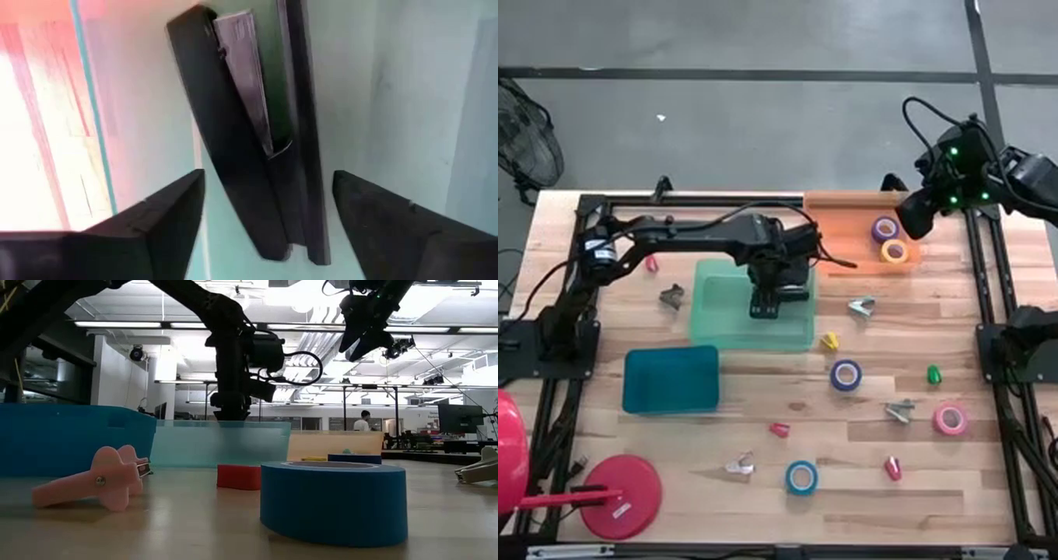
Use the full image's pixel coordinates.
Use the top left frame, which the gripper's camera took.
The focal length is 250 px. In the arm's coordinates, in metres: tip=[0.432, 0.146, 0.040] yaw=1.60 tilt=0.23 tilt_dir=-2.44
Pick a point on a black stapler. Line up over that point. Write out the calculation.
Black stapler: pixel (248, 132)
Spot straight below the gripper: (273, 185)
Offset right in the image ≈ -0.010 m
Offset up in the image ≈ 0.024 m
Image right, in the arm's axes = (cos(yaw), sin(yaw)) = (cos(1.60), sin(1.60)) = (-0.029, 1.000)
Image up, in the arm's axes = (-sin(yaw), cos(yaw)) = (-1.000, -0.029)
Move = offset right × image right + offset up × image up = -0.010 × (-0.029, 1.000) + 0.024 × (-1.000, -0.029) = (-0.024, -0.011) m
New position = tip + move = (0.432, 0.146) + (-0.024, -0.011) = (0.408, 0.135) m
Distance to move = √((-0.024)² + (-0.011)²) = 0.026 m
Already lined up (within 0.02 m)? 0.026 ≥ 0.02, so no
